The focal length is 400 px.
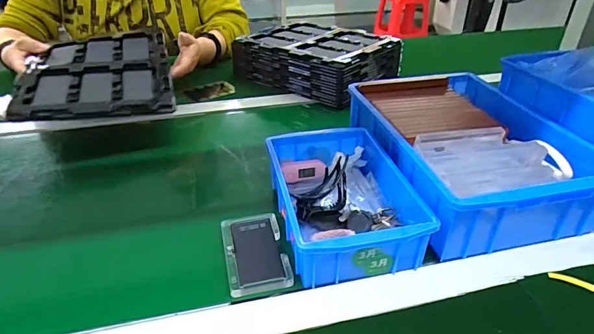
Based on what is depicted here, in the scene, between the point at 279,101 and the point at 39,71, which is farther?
the point at 279,101

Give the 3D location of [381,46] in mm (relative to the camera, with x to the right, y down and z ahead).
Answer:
(158, -225, 755)

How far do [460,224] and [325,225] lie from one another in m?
0.13

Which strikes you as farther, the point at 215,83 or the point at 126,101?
the point at 215,83

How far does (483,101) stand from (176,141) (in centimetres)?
60.4

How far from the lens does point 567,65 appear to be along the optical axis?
1.743 feet

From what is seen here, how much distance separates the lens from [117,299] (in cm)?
74.6

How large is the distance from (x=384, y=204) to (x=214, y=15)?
2.374 feet

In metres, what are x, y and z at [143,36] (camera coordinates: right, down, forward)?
(-0.284, -0.242, 0.748)

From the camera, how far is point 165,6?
95.6cm

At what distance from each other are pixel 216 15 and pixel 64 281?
0.67 meters

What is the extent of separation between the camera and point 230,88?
0.81 metres

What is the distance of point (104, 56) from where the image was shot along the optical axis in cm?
68.0

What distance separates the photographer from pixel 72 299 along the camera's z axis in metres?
0.69

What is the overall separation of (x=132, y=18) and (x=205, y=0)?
175mm

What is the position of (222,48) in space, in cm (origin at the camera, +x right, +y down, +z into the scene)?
(-16.5, -26.1, 89.0)

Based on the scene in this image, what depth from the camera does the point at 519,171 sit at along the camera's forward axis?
1.358ft

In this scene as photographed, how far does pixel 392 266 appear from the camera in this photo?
15.30 inches

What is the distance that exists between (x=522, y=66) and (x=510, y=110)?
6.5cm

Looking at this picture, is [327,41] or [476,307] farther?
[327,41]

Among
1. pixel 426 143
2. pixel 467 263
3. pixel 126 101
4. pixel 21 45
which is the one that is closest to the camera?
pixel 426 143

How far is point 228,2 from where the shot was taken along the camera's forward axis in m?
0.98

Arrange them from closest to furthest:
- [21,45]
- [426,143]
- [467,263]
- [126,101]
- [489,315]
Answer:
[489,315] → [426,143] → [467,263] → [126,101] → [21,45]
